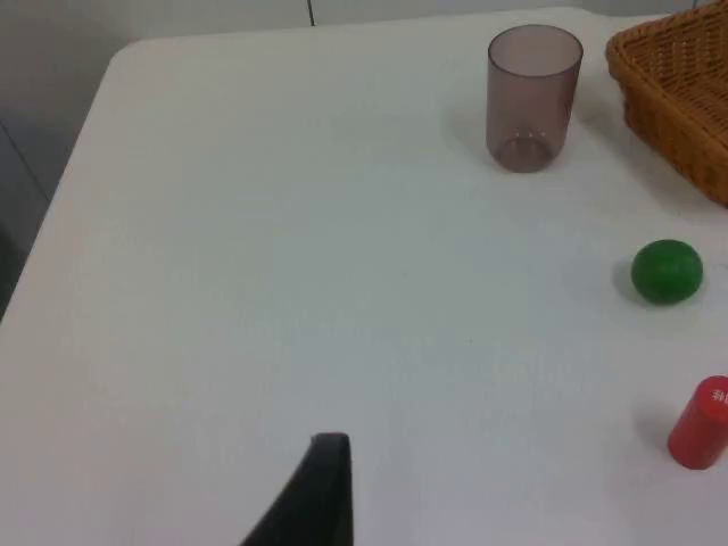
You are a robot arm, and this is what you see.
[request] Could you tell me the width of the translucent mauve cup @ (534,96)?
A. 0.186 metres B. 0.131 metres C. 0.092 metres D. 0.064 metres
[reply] D
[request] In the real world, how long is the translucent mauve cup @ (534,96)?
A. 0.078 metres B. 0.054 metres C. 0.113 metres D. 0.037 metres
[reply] C
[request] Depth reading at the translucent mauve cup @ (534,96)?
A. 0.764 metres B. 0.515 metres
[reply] B
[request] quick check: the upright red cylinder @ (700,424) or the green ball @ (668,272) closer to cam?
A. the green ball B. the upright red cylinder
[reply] B
